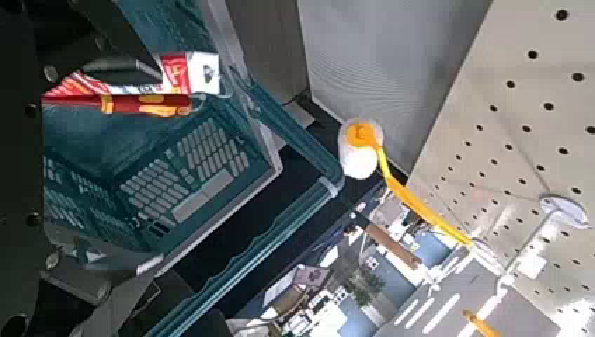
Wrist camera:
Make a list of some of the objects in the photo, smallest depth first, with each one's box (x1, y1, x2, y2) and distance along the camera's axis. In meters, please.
- white pegboard: [408, 0, 595, 336], 0.246 m
- white pegboard hook: [495, 194, 592, 295], 0.258 m
- yellow plastic hook: [347, 122, 473, 246], 0.278 m
- teal plastic crate: [44, 0, 344, 337], 0.414 m

